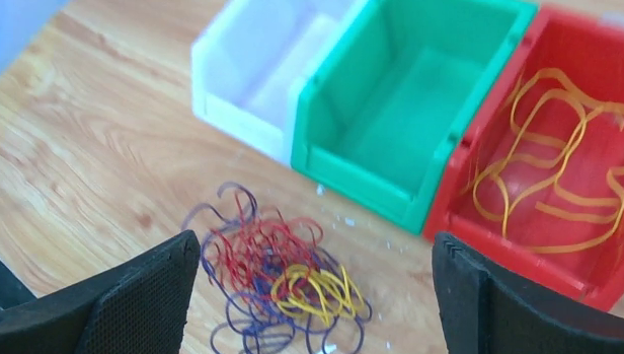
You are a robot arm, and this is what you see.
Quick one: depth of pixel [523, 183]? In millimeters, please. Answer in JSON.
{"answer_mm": 326}
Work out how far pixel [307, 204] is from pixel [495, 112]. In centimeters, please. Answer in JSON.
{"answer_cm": 17.1}
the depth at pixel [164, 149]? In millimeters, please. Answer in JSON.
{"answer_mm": 452}
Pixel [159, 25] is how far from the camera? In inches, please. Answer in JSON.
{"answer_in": 21.2}
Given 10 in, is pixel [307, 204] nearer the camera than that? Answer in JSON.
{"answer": false}
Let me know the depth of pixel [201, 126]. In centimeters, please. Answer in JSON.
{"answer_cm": 45.0}
